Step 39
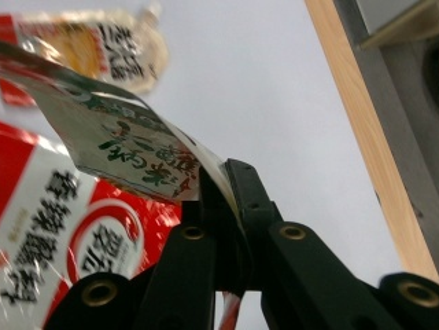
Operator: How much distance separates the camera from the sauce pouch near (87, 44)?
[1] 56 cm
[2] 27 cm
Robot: 2
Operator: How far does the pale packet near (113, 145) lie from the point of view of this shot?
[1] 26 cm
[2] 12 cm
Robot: 2
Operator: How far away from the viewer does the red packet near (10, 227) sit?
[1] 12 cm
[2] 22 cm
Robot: 2
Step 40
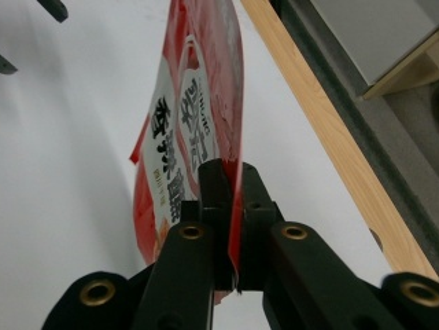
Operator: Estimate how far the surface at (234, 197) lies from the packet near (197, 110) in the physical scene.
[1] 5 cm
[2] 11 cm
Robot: 1
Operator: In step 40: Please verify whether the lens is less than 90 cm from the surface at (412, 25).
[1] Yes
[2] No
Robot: 2
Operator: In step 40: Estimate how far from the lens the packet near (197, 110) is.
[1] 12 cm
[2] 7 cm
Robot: 1
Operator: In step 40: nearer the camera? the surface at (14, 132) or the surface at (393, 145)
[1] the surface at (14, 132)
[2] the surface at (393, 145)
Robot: 1
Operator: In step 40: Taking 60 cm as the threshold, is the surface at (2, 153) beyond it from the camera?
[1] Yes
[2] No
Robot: 2
